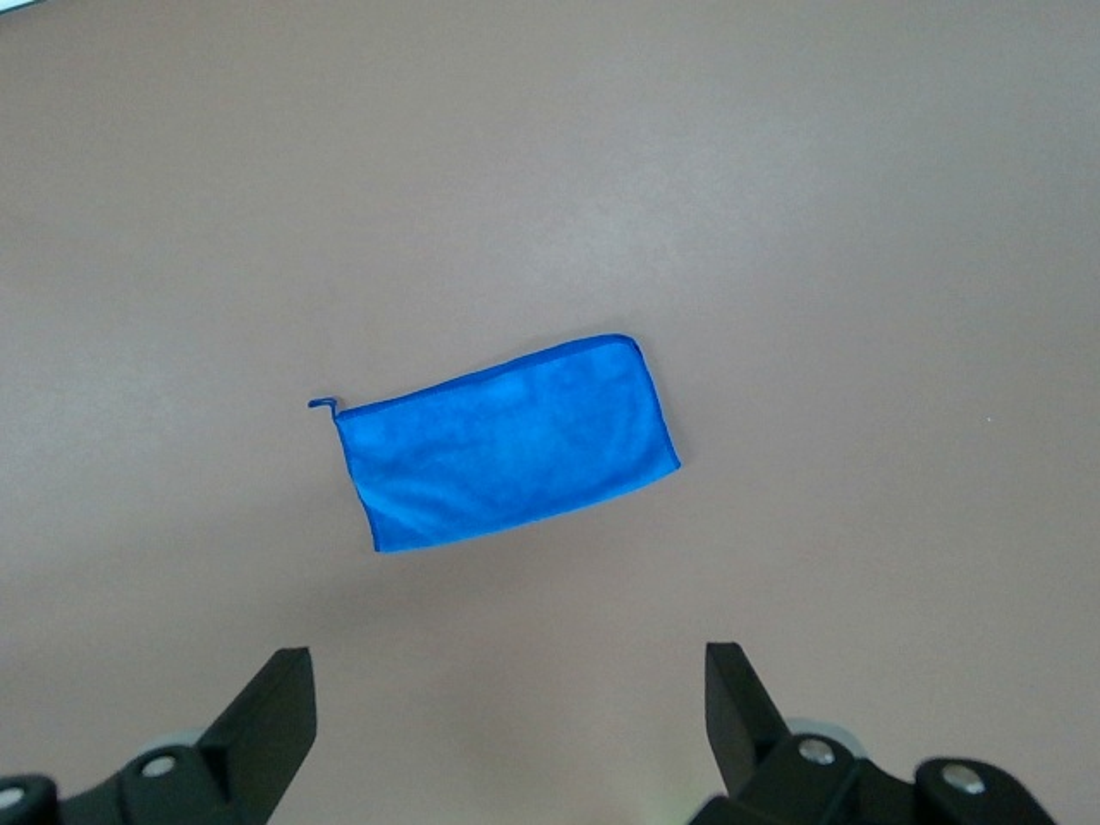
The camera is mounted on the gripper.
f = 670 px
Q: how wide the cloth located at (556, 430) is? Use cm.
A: 14.9 centimetres
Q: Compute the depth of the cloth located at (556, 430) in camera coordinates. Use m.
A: 0.623 metres
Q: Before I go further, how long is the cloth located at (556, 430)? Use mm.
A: 299 millimetres
